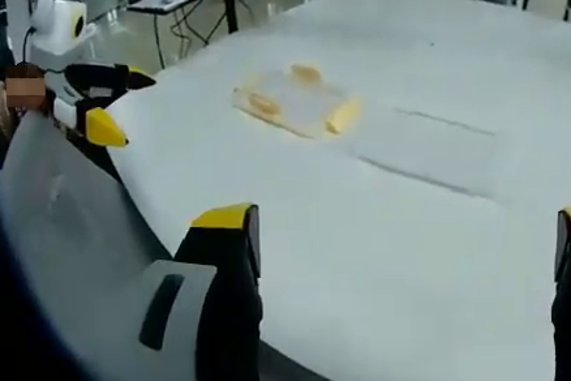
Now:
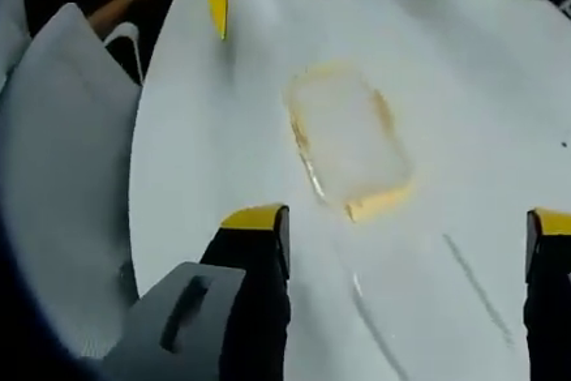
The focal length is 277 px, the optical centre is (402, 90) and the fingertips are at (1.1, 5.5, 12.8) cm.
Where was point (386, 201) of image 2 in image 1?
[350, 111]
